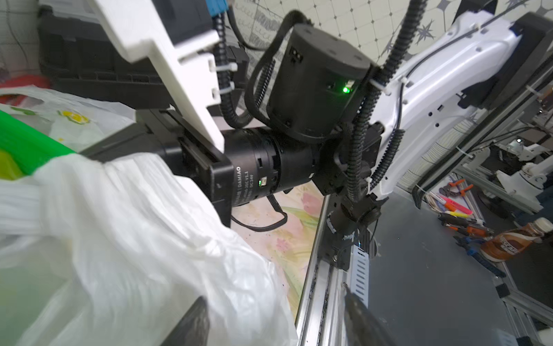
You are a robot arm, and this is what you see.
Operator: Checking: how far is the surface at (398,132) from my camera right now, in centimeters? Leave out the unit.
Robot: 24.6
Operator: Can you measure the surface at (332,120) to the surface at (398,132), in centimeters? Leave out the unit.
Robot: 11.6
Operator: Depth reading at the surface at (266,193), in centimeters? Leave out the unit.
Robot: 18.9
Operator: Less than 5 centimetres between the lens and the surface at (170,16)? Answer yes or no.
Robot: No
